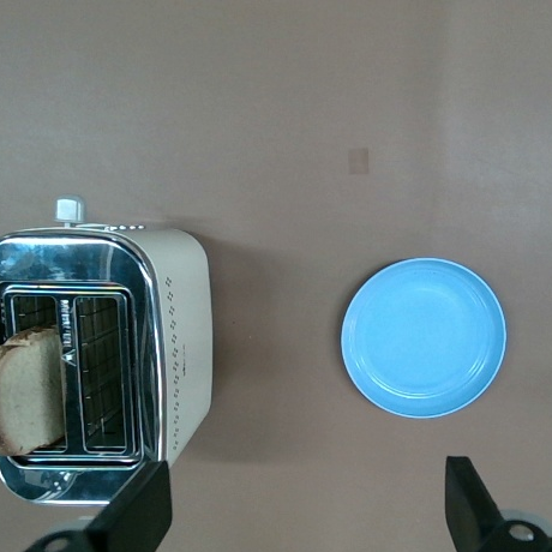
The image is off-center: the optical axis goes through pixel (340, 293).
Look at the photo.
[request] Vector, fingertips to the toaster, camera axes x right, y down, z forward, cm.
[reply] (-16.9, -6.1, 22.1)
